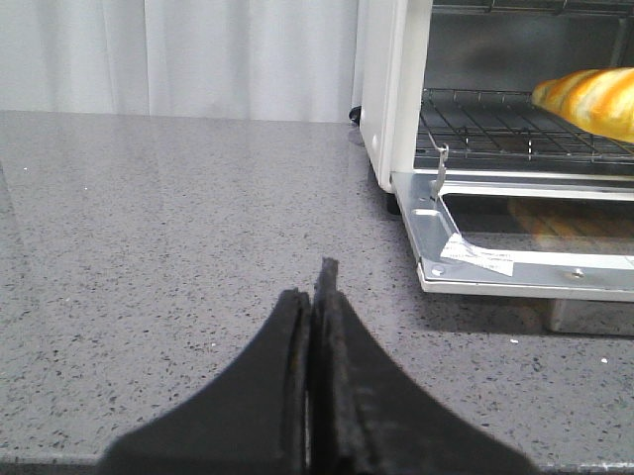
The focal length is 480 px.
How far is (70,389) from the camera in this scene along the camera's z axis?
0.221 meters

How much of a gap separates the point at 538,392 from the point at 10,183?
0.478 m

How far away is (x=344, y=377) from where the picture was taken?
78 mm

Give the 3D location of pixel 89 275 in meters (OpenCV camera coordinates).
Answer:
(-0.146, 0.038, 0.313)

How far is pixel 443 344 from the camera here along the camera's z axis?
259 millimetres

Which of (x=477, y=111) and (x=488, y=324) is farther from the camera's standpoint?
(x=477, y=111)

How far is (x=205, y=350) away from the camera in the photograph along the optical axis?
0.249 m

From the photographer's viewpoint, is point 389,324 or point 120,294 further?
point 120,294

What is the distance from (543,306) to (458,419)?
0.238 meters

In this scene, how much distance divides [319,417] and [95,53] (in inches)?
29.31

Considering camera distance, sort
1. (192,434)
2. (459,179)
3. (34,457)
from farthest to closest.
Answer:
(459,179), (34,457), (192,434)

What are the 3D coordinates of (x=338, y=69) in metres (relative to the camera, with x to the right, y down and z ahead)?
(0.030, -0.215, 0.719)

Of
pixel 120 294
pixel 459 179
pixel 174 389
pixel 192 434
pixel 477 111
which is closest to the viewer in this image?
pixel 192 434

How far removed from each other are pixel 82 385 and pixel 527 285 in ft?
0.729

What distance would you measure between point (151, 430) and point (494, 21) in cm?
59.7

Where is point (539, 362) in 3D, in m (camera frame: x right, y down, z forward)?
(0.112, 0.075, 0.248)

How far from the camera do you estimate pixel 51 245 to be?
35.1cm

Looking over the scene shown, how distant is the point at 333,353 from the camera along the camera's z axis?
0.088 m

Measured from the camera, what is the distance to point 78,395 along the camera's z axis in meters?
0.218

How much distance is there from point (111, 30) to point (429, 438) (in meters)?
0.756

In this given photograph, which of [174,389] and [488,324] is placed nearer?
[174,389]

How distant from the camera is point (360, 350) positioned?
0.087m

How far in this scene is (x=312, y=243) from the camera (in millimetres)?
365
